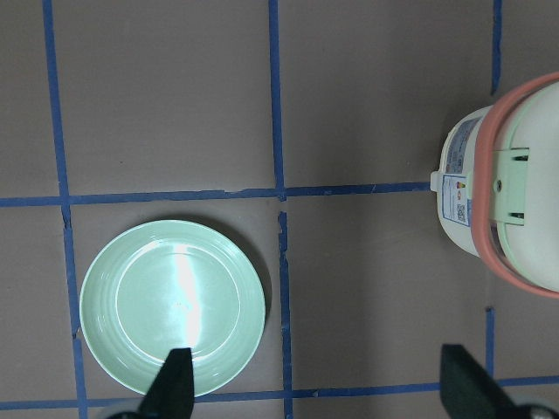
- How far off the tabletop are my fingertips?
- 31 centimeters
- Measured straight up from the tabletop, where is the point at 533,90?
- 14 centimeters
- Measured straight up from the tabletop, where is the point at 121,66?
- 0 centimeters
